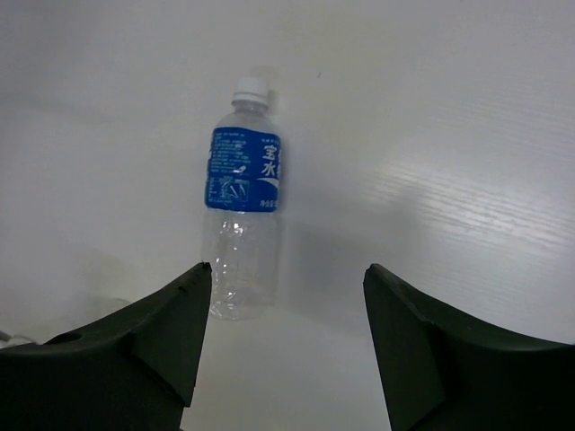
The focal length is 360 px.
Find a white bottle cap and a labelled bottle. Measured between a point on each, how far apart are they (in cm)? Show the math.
White bottle cap: at (252, 89), depth ≈ 30.2 cm
Labelled bottle: at (244, 163), depth ≈ 28.8 cm
Offset in the image plane ≈ 6.6 cm
Depth offset = 30.2 − 28.8 = 1.4 cm
Total distance = √(offset in the image plane² + depth offset²) = √(6.6² + 1.4²) = 6.7 cm
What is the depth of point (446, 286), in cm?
29.8
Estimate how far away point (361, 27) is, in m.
0.31
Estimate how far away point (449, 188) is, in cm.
29.4
